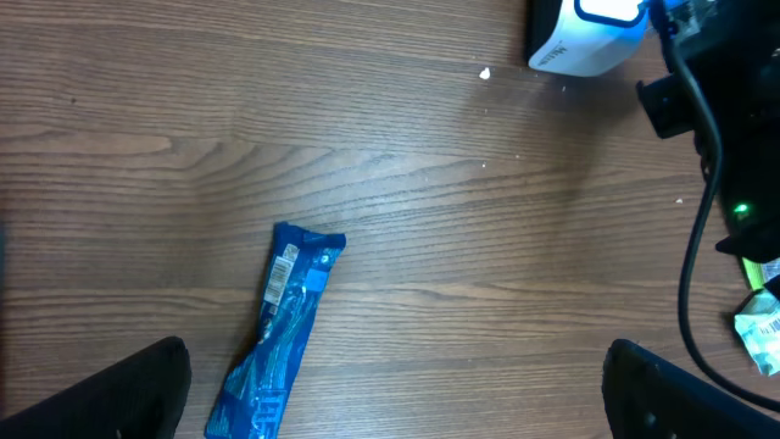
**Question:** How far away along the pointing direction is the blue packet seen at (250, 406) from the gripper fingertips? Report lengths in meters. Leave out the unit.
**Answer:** 0.143

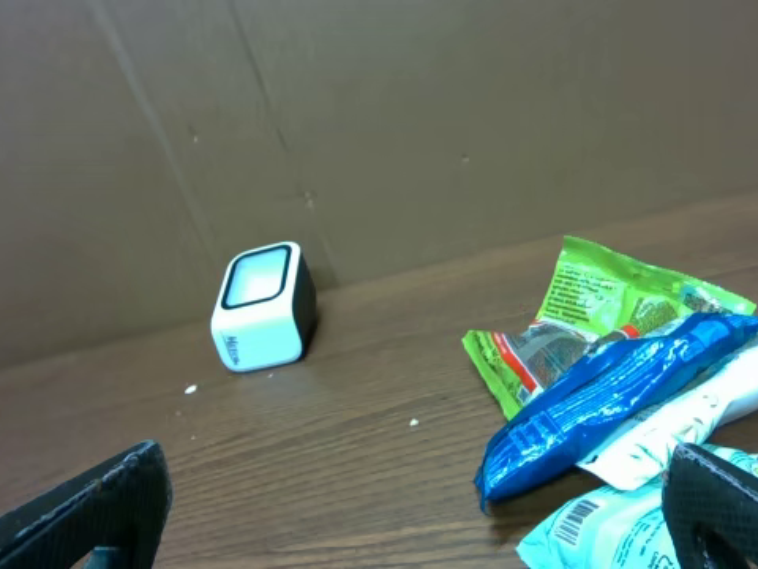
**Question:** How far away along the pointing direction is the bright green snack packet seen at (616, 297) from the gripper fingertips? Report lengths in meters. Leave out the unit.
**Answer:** 0.274

